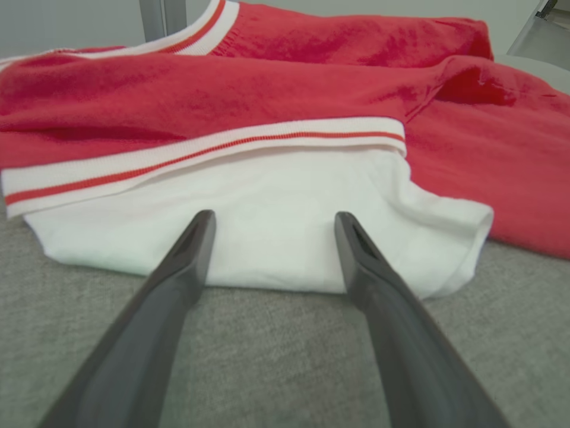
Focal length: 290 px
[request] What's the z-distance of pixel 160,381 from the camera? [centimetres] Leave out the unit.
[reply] 6.4
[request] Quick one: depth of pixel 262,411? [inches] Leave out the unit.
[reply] 3.0
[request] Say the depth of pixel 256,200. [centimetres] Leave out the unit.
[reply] 11.2
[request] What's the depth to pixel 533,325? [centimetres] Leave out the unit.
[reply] 10.9
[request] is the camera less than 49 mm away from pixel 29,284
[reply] no
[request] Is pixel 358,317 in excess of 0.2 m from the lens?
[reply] no
